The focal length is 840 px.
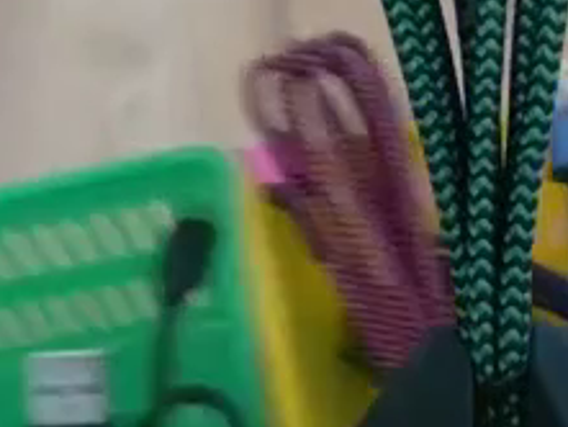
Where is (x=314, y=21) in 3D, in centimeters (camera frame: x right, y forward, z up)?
(1.2, 30.4, 6.9)

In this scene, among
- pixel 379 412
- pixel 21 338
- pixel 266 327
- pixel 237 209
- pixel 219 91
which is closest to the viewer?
pixel 379 412

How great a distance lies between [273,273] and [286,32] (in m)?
0.151

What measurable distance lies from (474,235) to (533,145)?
0.012 metres

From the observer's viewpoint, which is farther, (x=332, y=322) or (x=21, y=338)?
(x=21, y=338)

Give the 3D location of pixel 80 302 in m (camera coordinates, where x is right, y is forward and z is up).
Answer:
(-0.052, 0.227, -0.023)

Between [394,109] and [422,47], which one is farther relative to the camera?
[394,109]

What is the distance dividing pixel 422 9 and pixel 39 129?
0.224 m

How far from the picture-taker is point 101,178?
0.663ft

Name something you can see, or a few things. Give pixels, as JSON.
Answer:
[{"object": "green braided cable", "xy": [471, 9]}]

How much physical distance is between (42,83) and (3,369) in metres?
0.114

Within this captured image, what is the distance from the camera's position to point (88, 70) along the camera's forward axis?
31.0 centimetres

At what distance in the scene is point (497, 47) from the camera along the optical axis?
92 mm

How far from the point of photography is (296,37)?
30.1cm

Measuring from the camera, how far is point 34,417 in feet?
0.503

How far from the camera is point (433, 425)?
0.074 metres

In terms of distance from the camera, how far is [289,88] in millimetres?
183

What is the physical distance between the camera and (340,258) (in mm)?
173
